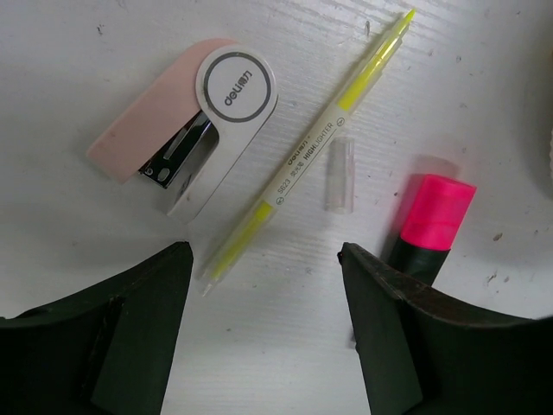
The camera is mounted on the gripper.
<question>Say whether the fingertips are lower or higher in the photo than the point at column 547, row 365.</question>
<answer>higher</answer>
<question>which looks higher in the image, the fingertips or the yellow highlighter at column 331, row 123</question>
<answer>the yellow highlighter at column 331, row 123</answer>
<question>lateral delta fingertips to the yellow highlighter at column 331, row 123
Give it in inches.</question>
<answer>right 1 in</answer>
